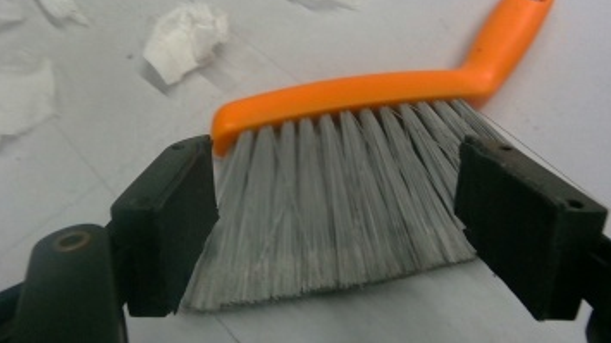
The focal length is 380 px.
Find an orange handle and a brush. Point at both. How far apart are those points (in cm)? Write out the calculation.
Orange handle: at (470, 83), depth: about 15.7 cm
Brush: at (336, 147), depth: about 14.0 cm
Gap across the image: about 6.4 cm
Depth gap = 15.7 - 14.0 = 1.7 cm
Straight-line distance = sqrt(gap across the image^2 + depth gap^2) = sqrt(6.4^2 + 1.7^2) = 6.6 cm
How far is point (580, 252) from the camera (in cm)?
6.6
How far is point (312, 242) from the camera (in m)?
0.108
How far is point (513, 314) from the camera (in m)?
0.124
